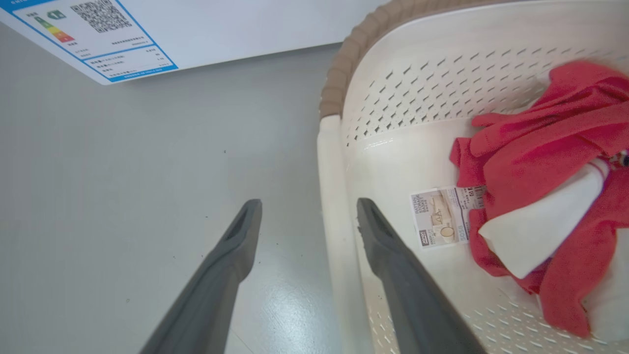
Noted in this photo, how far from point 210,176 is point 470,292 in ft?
0.904

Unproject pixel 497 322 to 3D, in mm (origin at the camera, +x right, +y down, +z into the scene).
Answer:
(156, 114, 197)

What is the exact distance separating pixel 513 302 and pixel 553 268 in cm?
6.0

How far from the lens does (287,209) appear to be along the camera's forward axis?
0.789 ft

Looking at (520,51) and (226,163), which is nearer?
(520,51)

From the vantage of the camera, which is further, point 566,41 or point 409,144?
point 409,144

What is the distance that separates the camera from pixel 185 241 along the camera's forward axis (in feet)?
0.785

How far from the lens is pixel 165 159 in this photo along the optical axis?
249 mm

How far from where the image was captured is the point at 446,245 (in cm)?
23.3

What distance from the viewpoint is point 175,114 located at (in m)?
0.251

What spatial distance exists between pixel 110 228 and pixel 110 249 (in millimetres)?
21

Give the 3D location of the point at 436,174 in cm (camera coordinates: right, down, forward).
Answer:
(12.4, -1.3, 24.2)

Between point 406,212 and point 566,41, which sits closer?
point 566,41

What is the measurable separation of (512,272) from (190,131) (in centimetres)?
32.2

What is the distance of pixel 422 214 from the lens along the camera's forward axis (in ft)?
0.778

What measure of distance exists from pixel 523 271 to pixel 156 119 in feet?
1.183

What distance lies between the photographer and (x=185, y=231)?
0.241m

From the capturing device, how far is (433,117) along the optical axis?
9.07 inches

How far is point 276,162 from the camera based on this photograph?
24.7cm

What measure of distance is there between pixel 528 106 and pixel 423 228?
14.4 centimetres

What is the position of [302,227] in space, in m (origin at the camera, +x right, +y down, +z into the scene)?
(-0.010, 0.039, 0.236)
